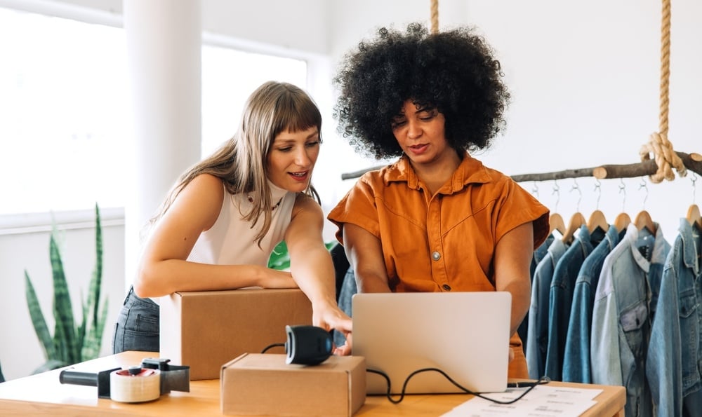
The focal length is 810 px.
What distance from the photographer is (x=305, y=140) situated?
2.04 meters

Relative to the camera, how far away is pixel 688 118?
3521 millimetres

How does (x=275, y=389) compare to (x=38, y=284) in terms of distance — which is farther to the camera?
(x=38, y=284)

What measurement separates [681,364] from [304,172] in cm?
150

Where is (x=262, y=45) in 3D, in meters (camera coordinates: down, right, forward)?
(-0.93, -0.50, 4.61)

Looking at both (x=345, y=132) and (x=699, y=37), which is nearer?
(x=345, y=132)

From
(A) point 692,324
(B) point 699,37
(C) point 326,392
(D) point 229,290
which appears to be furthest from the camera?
(B) point 699,37

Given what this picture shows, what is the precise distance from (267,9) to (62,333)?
2.15 meters

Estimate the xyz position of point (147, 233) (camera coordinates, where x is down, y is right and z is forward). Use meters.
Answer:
(0.07, -0.53, 2.13)

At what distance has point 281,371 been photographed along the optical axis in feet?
4.76

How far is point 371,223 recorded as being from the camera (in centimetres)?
210

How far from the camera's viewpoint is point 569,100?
397 centimetres

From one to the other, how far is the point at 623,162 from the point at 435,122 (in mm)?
1982

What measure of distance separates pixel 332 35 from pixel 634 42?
193 cm

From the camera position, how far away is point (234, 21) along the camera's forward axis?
14.4ft

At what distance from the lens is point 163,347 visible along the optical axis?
1.82 meters

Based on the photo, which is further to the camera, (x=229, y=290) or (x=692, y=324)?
(x=692, y=324)

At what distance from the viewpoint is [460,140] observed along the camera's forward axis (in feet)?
7.23

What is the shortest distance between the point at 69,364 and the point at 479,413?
8.11 ft

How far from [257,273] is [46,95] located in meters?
2.39

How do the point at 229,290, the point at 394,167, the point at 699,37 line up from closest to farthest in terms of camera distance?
the point at 229,290 < the point at 394,167 < the point at 699,37

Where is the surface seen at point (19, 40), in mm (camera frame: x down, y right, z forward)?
(-760, -1496, 3664)

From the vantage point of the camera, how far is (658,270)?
280 centimetres
